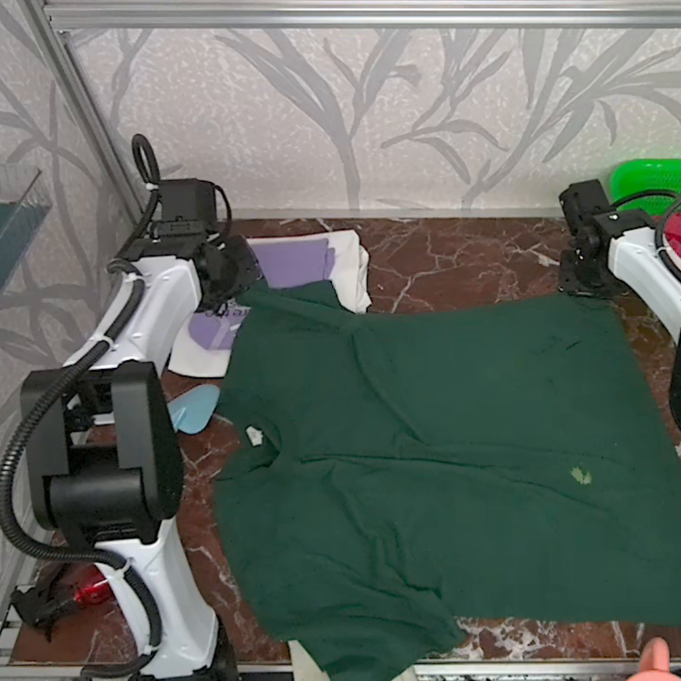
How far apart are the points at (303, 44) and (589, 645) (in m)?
0.891
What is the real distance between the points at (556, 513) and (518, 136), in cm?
61.0
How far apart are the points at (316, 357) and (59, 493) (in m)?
0.521
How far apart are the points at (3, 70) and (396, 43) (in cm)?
53.1
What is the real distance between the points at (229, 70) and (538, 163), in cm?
52.8
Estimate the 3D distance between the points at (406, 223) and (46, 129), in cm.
57.4
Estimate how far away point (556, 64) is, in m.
1.067
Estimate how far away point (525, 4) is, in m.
0.985
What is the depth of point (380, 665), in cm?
76.6
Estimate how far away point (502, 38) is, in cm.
103.2
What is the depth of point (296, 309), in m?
0.995
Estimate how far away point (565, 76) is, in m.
1.085
